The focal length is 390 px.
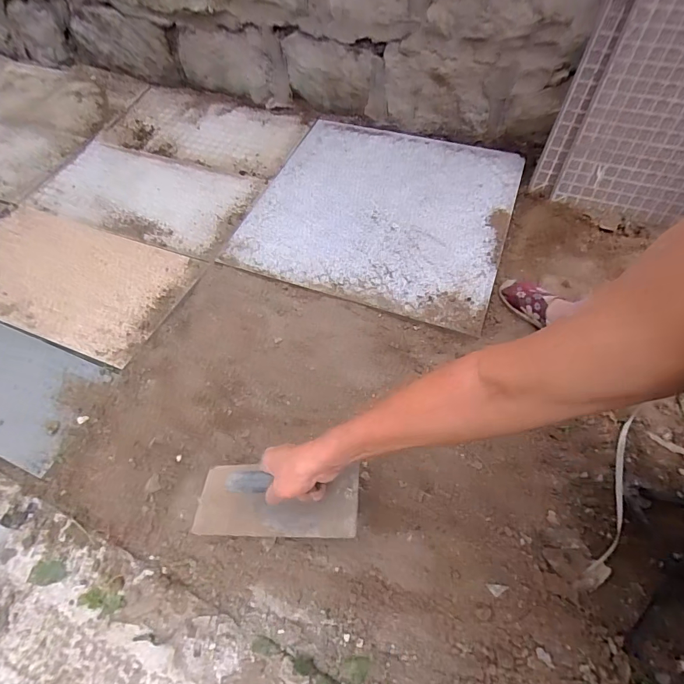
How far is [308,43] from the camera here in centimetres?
110.4

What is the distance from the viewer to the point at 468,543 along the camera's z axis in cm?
58.2

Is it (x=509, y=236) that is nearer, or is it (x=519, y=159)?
(x=509, y=236)

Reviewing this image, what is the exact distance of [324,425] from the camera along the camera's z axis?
2.289 ft

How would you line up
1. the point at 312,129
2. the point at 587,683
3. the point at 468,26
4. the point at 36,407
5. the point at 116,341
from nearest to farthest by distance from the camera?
1. the point at 587,683
2. the point at 36,407
3. the point at 116,341
4. the point at 468,26
5. the point at 312,129

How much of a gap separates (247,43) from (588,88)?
943 mm

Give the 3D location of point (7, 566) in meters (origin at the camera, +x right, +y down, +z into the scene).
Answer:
(-0.492, 0.330, 0.579)

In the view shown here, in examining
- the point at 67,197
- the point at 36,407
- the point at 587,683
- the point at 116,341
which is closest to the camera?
the point at 587,683

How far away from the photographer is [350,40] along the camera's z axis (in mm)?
1069

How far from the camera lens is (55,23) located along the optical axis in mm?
1416

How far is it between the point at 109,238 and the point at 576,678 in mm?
1211

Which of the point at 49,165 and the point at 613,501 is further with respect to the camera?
the point at 49,165

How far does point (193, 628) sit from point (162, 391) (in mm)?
391

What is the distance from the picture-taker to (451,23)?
958 mm

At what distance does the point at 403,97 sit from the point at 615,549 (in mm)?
1173

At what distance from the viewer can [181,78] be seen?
1.354m

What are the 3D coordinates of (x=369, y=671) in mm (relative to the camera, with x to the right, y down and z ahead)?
(35, 424, 505)

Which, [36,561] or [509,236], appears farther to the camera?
[509,236]

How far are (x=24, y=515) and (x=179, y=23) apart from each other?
137.1cm

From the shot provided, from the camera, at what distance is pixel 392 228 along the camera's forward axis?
958 millimetres

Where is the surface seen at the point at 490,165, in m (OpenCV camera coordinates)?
(0.416, -0.496, 1.102)

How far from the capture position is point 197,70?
1297 mm

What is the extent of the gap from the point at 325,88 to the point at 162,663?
1385 mm
